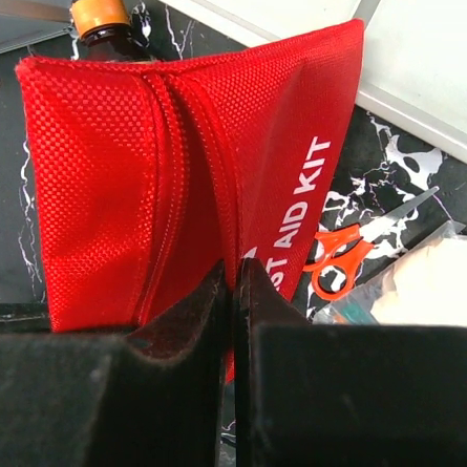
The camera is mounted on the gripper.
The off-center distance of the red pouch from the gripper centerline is 0.4 in left.
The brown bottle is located 6.3 in from the end effector's fingertips.
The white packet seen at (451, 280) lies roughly 4.6 in from the fingertips.
